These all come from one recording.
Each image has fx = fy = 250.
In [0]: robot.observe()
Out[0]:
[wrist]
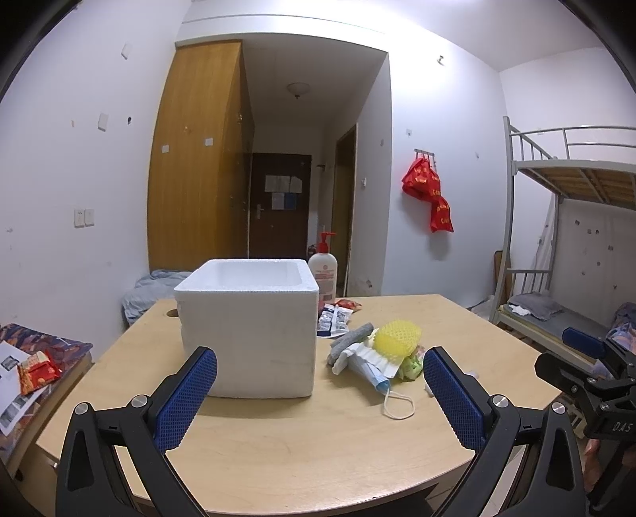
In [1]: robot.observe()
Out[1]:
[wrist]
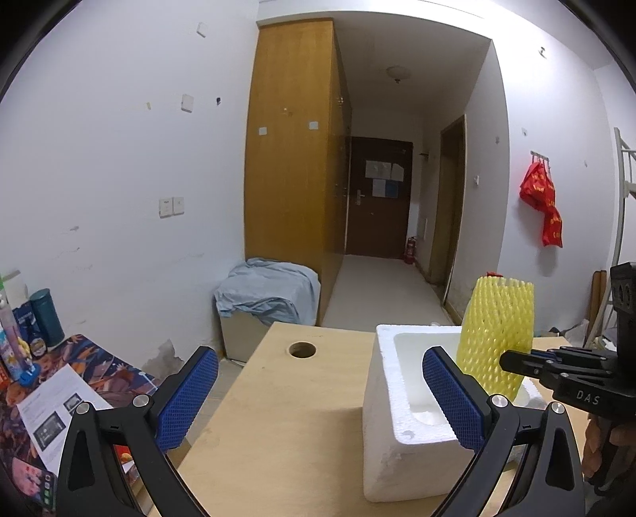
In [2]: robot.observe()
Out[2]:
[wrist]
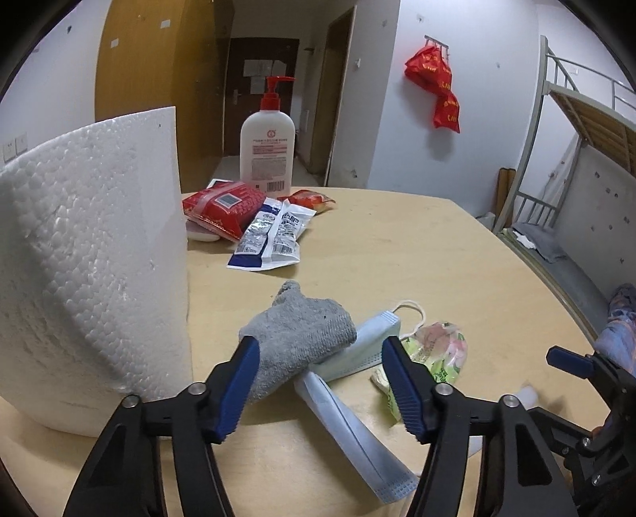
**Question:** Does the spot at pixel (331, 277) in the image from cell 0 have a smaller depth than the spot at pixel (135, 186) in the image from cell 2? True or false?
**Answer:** False.

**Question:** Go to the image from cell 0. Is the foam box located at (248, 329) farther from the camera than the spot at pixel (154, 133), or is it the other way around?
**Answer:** The spot at pixel (154, 133).

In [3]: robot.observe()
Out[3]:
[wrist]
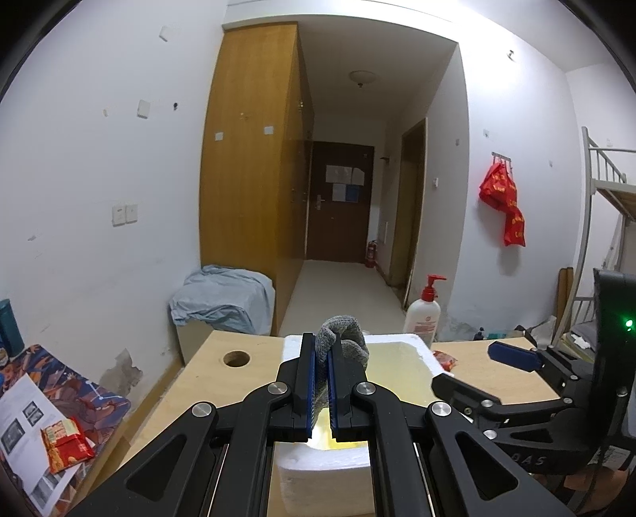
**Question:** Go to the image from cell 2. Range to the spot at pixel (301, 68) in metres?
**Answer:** 2.721 m.

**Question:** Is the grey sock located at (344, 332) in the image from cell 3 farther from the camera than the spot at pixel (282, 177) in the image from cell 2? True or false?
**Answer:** False.

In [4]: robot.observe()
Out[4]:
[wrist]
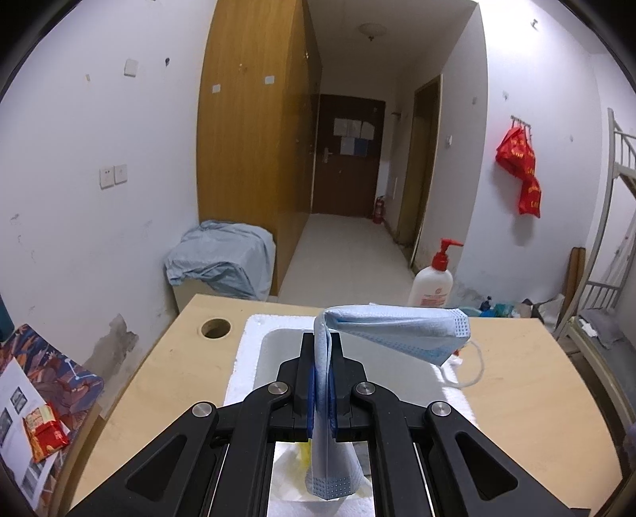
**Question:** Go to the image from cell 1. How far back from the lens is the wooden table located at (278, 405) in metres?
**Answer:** 0.361 m.

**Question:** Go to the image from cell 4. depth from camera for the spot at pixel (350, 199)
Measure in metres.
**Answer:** 3.911 m.

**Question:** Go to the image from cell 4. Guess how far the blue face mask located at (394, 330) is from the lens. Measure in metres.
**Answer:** 0.110 m.

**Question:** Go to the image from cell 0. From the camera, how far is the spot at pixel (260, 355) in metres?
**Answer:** 0.291 m.

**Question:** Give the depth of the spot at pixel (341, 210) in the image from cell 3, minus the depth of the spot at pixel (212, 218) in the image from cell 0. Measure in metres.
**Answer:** 2.386 m.

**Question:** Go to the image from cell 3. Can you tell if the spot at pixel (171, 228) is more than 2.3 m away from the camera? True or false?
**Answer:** False.

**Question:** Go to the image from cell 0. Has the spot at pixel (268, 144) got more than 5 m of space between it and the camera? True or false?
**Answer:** False.

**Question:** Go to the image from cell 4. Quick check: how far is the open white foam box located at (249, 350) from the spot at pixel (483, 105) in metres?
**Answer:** 1.823 m.

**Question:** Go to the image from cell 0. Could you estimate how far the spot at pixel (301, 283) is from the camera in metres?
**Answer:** 0.307 m.

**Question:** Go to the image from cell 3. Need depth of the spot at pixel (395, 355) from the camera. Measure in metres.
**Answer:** 0.293 m.

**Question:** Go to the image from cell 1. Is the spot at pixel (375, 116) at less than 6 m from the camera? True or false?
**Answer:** True.

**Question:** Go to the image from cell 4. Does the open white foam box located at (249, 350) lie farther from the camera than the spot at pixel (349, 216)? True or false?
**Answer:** False.

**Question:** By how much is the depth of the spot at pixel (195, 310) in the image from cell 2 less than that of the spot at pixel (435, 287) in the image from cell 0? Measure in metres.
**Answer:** 1.808 m.

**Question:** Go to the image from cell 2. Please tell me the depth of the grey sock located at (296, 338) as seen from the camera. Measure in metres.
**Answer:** 0.124 m.

